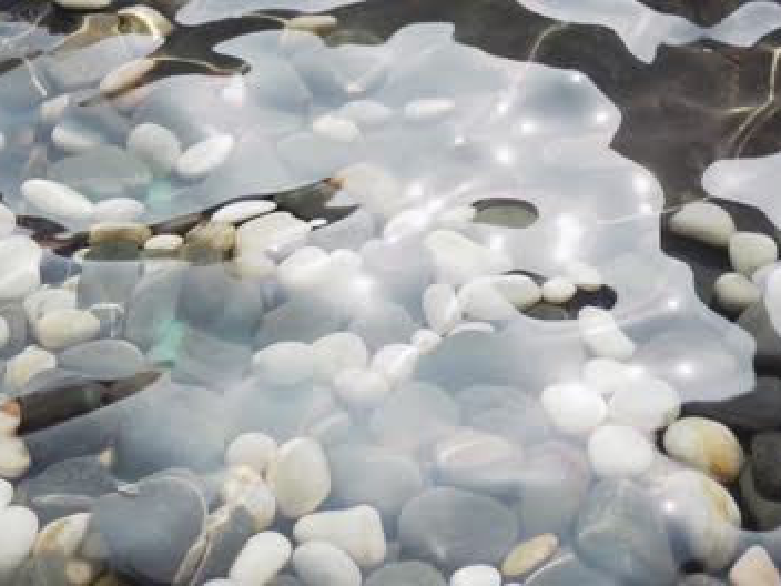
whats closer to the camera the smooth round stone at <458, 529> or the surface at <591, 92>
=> The smooth round stone at <458, 529>.
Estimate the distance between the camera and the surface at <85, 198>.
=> 1.36 m.
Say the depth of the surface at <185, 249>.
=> 1.31 m.
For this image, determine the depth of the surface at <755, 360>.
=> 1.22 m.
